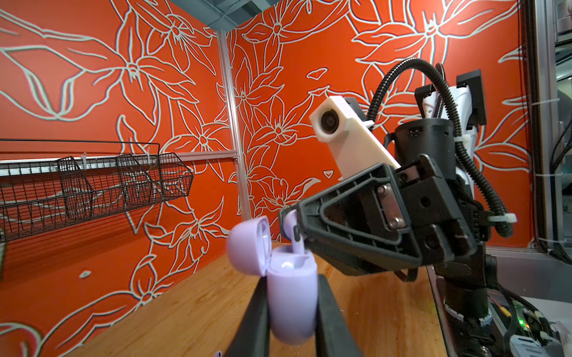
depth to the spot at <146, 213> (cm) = 62.6
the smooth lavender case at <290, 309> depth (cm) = 7.0
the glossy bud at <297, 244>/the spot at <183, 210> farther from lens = spot at <183, 210>
